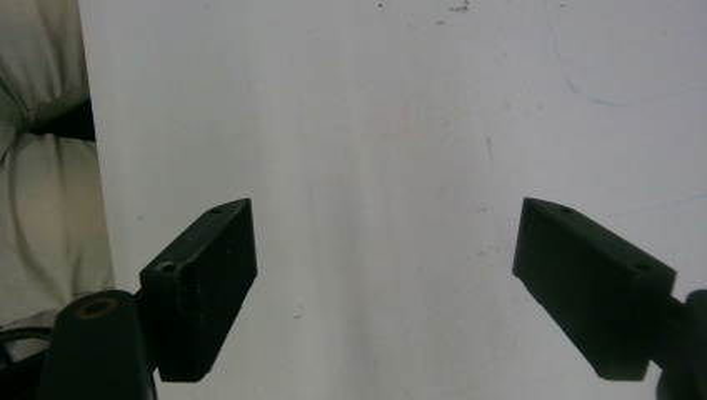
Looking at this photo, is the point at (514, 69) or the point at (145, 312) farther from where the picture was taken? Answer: The point at (514, 69)
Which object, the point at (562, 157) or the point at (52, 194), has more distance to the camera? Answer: The point at (52, 194)
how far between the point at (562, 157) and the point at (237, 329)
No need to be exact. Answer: About 230 millimeters
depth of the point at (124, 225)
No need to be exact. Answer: About 212 millimeters
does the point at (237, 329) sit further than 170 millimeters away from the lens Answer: Yes
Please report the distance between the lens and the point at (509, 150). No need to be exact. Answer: About 233 millimeters
